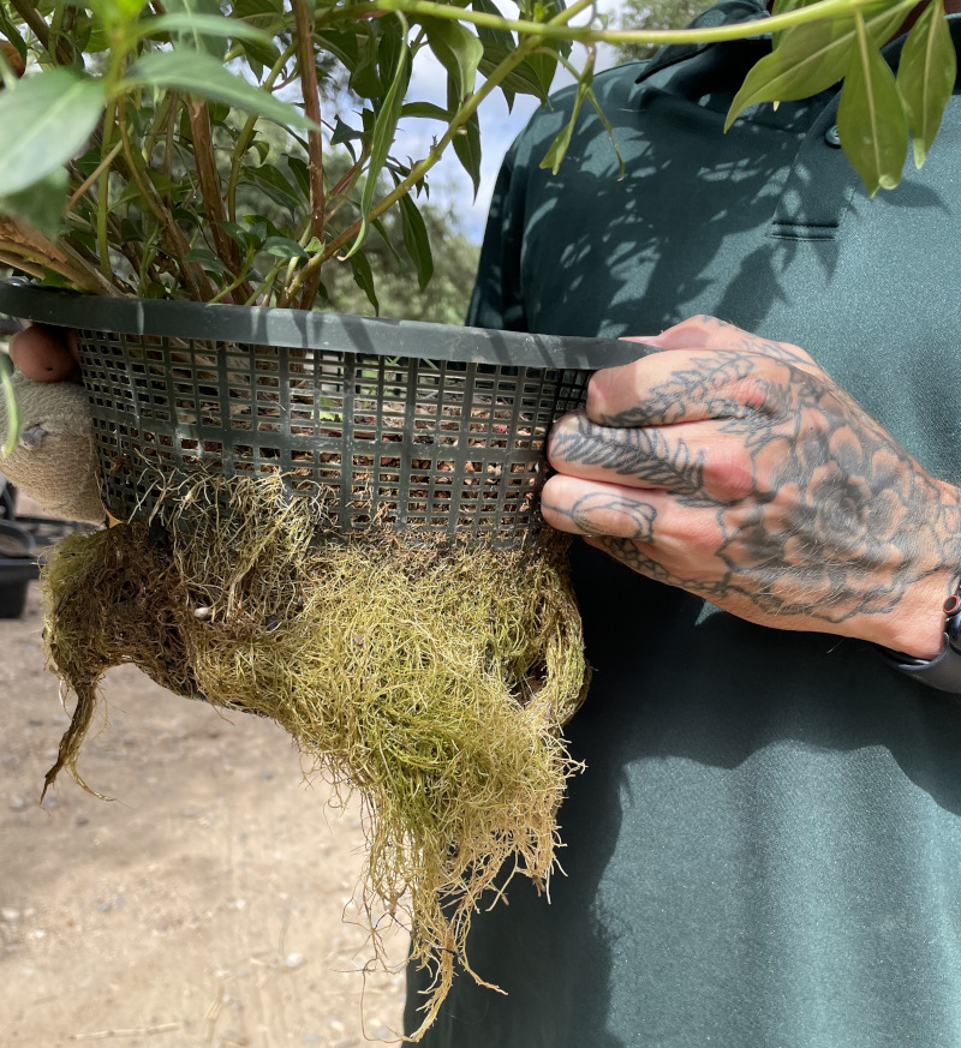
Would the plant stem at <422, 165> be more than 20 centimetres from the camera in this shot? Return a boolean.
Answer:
true
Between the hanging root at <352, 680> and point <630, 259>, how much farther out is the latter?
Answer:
~12.9 centimetres
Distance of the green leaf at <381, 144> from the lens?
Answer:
~34.6 centimetres
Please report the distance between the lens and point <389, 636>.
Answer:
~37.8 centimetres
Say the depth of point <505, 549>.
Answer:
~40.4 centimetres
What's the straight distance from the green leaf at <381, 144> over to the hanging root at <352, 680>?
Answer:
~15.7 centimetres
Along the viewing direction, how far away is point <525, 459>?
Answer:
~39.3 centimetres
